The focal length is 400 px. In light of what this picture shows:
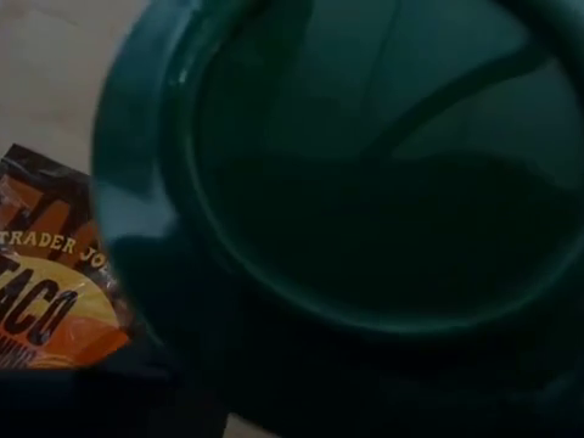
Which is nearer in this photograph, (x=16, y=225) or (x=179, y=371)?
(x=179, y=371)

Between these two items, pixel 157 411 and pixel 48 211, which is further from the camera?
pixel 48 211

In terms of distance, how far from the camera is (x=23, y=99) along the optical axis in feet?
0.501

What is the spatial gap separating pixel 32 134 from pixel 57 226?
4.1cm

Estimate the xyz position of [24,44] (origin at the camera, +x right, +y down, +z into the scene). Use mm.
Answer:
(-110, -72, 160)

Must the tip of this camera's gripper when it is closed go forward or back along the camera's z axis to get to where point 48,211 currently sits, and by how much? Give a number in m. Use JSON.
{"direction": "forward", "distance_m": 0.028}

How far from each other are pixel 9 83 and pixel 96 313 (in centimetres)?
10.3

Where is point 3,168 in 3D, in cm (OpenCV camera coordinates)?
(-10.7, -1.9, 14.4)

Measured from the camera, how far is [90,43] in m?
0.159

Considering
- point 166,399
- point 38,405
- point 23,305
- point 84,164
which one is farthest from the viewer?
point 84,164

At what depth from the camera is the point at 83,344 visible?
119 mm

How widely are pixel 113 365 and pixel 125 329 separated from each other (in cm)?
7.2

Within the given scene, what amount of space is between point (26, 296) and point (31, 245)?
18 mm

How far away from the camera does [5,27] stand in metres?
0.162

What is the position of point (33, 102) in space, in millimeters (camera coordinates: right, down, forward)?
(-101, -46, 152)

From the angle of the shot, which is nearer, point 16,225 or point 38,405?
point 38,405

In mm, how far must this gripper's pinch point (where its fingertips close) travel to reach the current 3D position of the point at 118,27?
136

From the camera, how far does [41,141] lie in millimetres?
147

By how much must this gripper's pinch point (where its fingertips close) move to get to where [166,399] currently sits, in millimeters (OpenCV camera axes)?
(-27, 7, -52)

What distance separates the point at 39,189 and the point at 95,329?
0.057 m

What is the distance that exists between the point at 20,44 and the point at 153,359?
0.163 meters

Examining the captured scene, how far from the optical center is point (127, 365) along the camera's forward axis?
2.28 inches

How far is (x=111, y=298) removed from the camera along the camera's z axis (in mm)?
126

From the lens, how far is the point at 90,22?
6.36 inches

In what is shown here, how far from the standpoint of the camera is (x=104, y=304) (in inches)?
4.93

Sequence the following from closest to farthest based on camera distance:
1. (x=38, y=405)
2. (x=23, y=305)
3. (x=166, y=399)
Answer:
1. (x=38, y=405)
2. (x=166, y=399)
3. (x=23, y=305)
